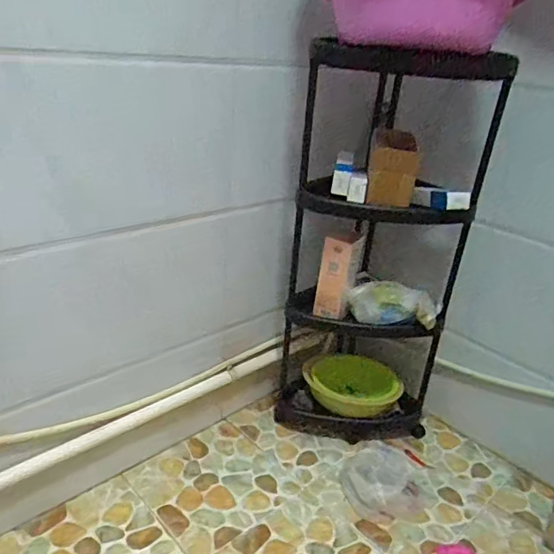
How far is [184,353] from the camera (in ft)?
4.074

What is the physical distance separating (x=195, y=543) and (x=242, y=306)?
20.46 inches

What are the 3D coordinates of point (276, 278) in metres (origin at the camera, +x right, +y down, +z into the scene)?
(-0.001, 0.005, 1.255)

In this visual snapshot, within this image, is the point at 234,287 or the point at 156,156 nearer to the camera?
the point at 156,156

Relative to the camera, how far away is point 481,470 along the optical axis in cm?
120.5

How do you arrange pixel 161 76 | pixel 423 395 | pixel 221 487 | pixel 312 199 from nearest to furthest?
pixel 161 76
pixel 312 199
pixel 221 487
pixel 423 395

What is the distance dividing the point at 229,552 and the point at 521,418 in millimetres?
702

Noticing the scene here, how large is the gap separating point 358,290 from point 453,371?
13.27 inches

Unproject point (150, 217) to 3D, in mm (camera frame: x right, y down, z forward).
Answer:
(-259, -121, 1048)

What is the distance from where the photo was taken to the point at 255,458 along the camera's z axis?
124.2 centimetres

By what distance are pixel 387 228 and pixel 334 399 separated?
1.488 ft

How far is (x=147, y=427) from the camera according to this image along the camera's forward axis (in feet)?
4.081

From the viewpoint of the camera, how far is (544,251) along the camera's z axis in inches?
39.66

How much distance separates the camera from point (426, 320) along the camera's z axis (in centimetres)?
109.7

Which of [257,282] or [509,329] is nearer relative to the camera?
[509,329]

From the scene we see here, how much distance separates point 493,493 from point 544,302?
1.405ft

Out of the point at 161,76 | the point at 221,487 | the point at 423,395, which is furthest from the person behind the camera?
the point at 423,395

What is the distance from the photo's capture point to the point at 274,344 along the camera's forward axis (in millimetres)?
1295

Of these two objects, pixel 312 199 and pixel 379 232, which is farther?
pixel 379 232

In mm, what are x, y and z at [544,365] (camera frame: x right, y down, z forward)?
(560, 185, 1074)

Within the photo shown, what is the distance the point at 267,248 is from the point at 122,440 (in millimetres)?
571

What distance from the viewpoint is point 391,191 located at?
99.3 cm

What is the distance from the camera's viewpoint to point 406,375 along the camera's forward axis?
1291 millimetres
